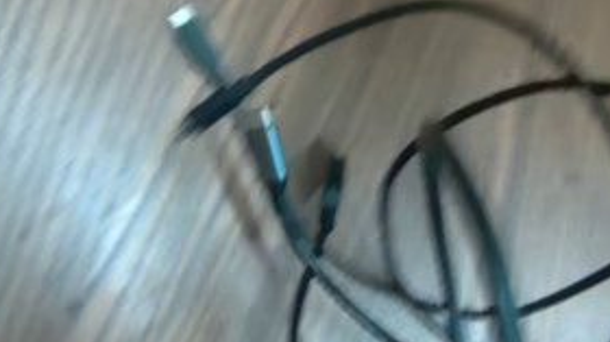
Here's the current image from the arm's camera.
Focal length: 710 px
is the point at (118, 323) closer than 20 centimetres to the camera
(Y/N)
N

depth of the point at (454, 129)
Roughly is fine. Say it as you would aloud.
thirty-seven centimetres

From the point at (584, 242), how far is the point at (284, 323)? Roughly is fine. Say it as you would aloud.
eighteen centimetres

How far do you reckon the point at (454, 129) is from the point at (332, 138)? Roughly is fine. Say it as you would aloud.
seven centimetres

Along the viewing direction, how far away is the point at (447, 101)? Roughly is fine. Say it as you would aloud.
thirty-seven centimetres

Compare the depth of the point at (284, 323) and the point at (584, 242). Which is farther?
the point at (584, 242)

